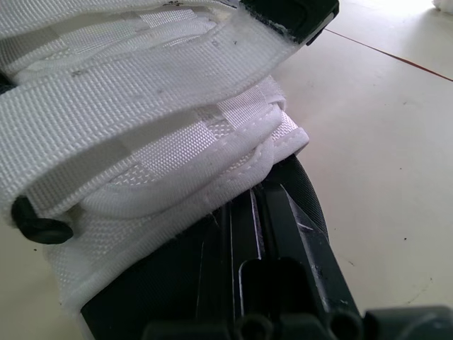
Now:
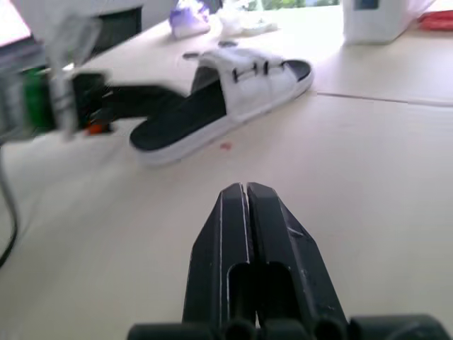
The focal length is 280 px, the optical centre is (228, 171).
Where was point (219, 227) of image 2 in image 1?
on the gripper
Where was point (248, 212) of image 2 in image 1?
on the gripper
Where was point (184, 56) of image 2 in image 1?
out of view
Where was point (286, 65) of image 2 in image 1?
out of view
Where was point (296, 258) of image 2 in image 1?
on the gripper
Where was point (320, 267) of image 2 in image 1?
on the gripper
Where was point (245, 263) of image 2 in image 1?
on the gripper
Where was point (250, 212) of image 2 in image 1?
on the gripper
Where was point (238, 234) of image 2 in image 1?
on the gripper
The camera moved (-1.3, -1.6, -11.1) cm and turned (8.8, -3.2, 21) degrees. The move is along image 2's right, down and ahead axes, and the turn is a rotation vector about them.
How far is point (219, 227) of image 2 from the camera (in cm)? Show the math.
Same point in image 1: it moves with the camera, so can't triangulate
Depth: about 7.1 cm
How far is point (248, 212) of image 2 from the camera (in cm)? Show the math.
Same point in image 1: it moves with the camera, so can't triangulate
Depth: about 7.5 cm
